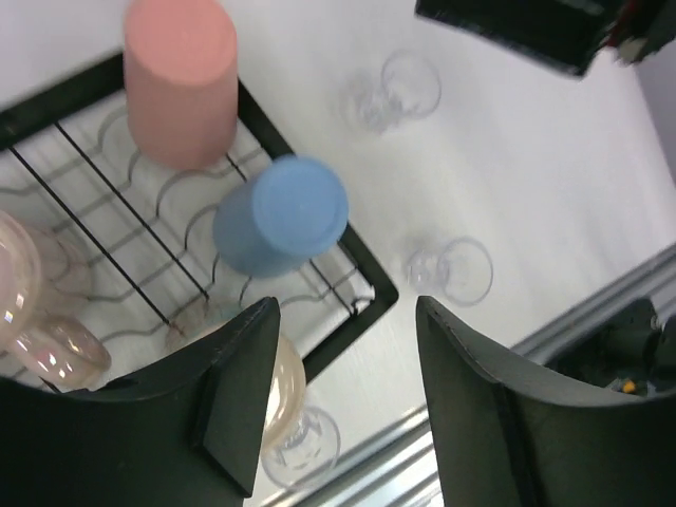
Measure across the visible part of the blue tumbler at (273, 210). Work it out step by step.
Real size: about 5.7 cm
Endpoints: (251, 180), (309, 258)
Size in pixels = sqrt((309 - 251)^2 + (258 - 180)^2) = 97 px
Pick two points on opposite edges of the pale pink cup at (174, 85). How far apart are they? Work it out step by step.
Real size: about 6.9 cm
Endpoints: (126, 85), (237, 85)
Size in pixels = 237 - 126 = 111 px
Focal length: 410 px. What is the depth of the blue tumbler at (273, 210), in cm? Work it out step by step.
Distance from the camera = focal length * real size / size in pixels = 410 * 5.7 / 97 = 24.1 cm
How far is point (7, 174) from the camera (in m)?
0.307
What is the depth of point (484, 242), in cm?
48.0
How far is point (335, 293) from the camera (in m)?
0.391
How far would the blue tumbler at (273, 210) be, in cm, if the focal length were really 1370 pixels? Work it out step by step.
Distance from the camera = focal length * real size / size in pixels = 1370 * 5.7 / 97 = 80.5 cm
